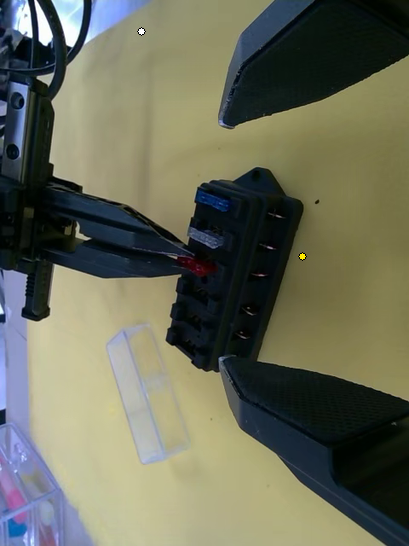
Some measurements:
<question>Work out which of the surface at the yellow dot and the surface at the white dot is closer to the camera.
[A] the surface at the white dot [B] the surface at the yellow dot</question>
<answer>B</answer>
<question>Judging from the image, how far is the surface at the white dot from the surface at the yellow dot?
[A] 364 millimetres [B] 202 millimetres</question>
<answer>B</answer>
